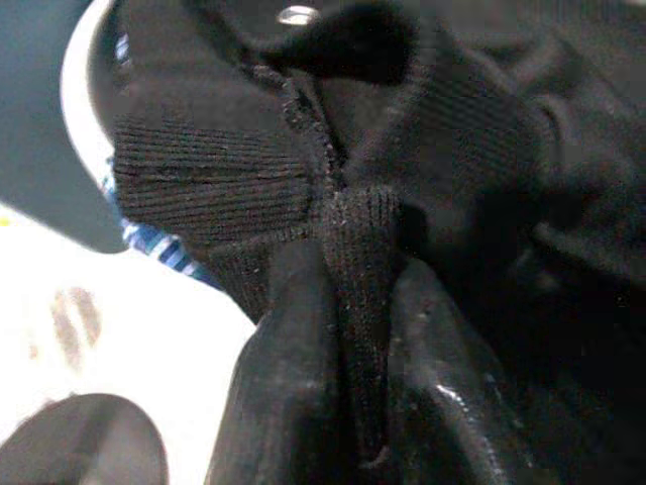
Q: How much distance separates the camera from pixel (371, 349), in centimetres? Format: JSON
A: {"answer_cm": 6.9}
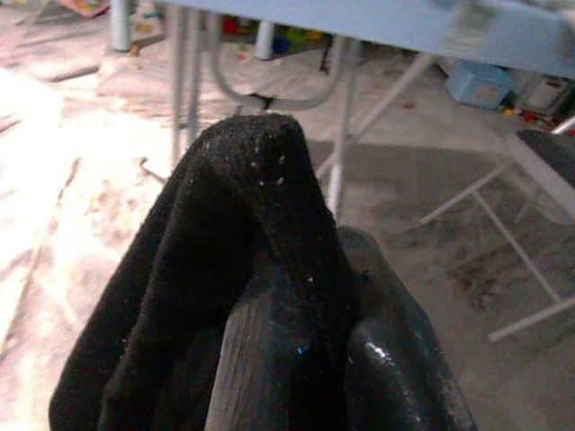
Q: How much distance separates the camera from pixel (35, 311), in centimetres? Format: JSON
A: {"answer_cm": 76.0}
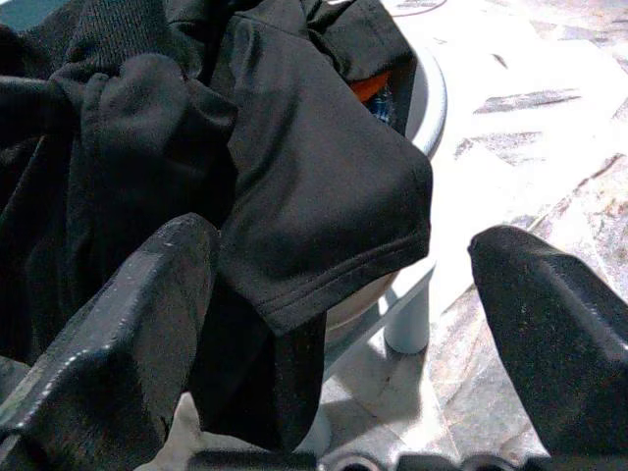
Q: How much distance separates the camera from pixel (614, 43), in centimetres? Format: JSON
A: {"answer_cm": 121.0}
